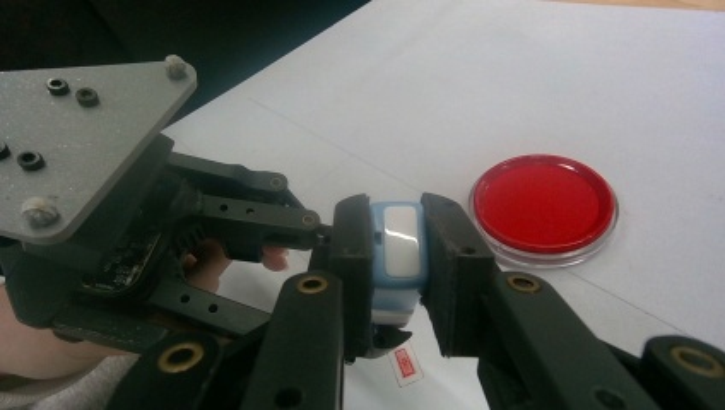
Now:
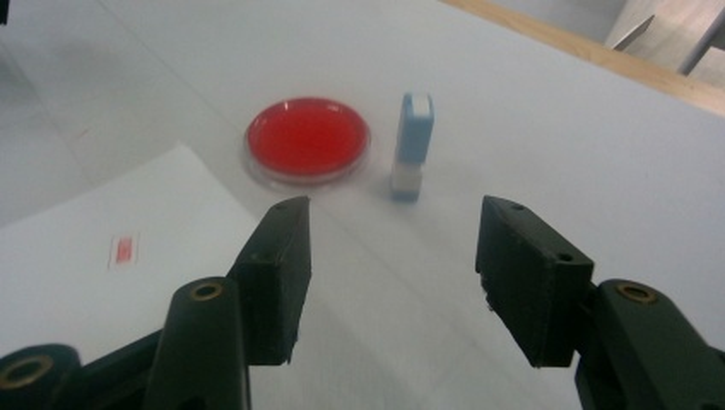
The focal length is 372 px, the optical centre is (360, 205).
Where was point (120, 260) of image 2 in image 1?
[406, 374]
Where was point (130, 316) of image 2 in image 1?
out of view
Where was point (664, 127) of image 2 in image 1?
out of view
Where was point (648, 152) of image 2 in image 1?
out of view
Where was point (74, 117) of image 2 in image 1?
hidden
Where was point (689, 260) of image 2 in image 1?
out of view
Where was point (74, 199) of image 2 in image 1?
hidden
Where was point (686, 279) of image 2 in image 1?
out of view
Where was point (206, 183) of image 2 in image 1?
hidden
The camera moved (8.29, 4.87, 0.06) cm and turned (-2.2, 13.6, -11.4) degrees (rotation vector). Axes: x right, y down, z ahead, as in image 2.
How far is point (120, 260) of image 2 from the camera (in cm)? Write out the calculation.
In image 1: (406, 374)
Lens distortion: small
Without the rotation = (406, 374) rotated by (2.2, -13.6, 11.4) degrees = (285, 356)
Disparity in x = 285 - 120 = 165 px
Pixels from centre = 285 - 360 = -75 px
Depth = (focal length · move right - pixels from centre · move ahead) / disparity = (372 · 8.29 - (-75) · 0.06) / 165 = (3083.88 - (-4.5)) / 165 = 3088.38 / 165 = 18.7 cm
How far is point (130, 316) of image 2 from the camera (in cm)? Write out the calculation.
In image 1: out of view, so can't triangulate
Depth by eye ≈ 16.8 cm
